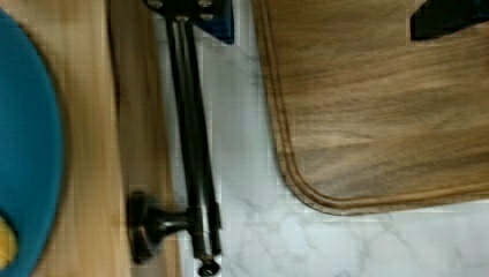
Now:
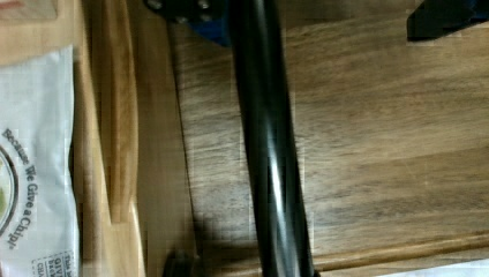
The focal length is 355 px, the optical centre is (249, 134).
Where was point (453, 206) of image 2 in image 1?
out of view
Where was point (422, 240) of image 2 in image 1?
out of view
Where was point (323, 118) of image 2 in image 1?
[474, 95]
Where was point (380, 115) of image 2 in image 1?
out of view
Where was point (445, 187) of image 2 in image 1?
out of view
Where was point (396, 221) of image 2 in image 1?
out of view
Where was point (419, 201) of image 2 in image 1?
out of view
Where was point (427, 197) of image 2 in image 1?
out of view
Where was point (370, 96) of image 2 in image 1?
out of view
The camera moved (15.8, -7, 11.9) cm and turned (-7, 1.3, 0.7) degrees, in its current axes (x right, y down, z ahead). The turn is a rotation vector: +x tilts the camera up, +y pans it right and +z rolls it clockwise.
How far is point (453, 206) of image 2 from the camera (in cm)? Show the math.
In image 1: out of view, so can't triangulate
Estimated depth: about 21.0 cm
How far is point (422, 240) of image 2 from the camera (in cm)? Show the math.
In image 1: out of view, so can't triangulate
Estimated depth: about 21.1 cm
